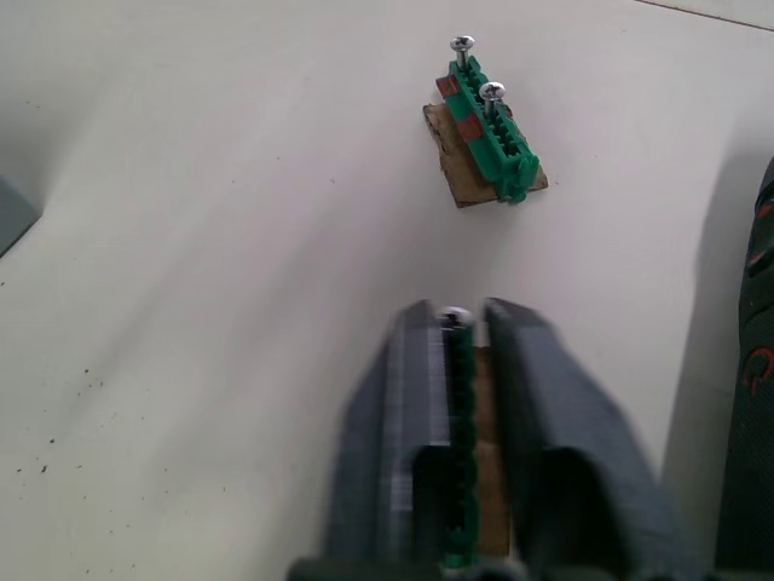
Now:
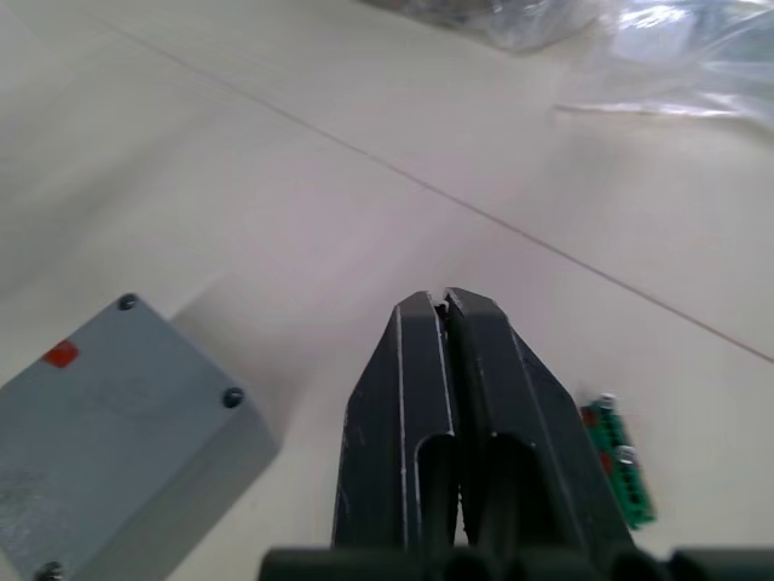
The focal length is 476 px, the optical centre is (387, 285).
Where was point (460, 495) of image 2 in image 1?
on the gripper
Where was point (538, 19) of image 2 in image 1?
out of view
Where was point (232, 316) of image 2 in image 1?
out of view
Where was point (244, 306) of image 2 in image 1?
out of view
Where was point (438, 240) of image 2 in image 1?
out of view
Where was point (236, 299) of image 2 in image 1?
out of view
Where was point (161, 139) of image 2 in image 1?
out of view
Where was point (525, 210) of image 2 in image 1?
out of view
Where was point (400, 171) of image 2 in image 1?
out of view
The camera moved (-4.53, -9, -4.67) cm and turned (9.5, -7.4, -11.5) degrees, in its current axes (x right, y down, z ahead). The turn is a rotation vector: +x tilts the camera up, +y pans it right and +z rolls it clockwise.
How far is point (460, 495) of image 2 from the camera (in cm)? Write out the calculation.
Same point in image 1: it moves with the camera, so can't triangulate
Depth ≈ 6.7 cm
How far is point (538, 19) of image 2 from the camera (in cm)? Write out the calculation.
Same point in image 1: out of view, so can't triangulate
Depth ≈ 37.9 cm
